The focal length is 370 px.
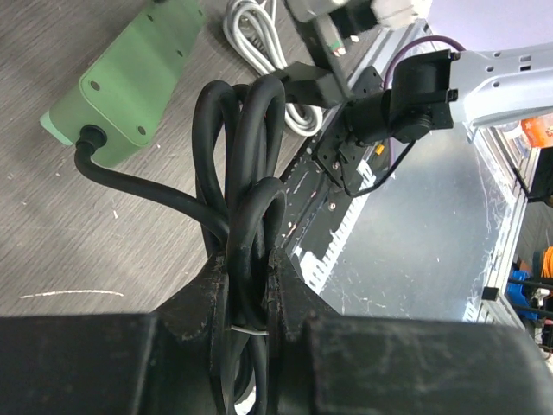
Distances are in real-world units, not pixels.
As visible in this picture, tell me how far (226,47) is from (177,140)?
12.9cm

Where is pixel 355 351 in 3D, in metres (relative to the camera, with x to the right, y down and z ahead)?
(0.007, 0.013, 0.033)

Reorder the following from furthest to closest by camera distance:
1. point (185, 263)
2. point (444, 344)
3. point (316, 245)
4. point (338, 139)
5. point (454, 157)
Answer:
1. point (454, 157)
2. point (338, 139)
3. point (316, 245)
4. point (185, 263)
5. point (444, 344)

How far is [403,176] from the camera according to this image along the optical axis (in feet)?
2.01

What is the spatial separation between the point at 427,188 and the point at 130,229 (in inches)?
20.11

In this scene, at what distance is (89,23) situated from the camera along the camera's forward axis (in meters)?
0.32

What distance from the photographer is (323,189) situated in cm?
49.5

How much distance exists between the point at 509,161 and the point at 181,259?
2.740 feet

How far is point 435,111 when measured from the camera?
419 millimetres

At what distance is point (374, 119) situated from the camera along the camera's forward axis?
0.49m

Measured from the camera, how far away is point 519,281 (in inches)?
102.78

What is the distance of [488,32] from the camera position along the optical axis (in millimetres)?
665

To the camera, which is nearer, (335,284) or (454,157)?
(335,284)

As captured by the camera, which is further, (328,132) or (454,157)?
(454,157)

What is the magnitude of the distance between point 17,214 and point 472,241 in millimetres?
747

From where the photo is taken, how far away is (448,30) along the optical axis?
69.4 cm

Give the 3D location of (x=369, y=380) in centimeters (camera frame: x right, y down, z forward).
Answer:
(0.8, 1.5, 3.2)

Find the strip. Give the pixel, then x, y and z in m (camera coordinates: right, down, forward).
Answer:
(136, 78), at (-0.098, -0.090, 0.255)
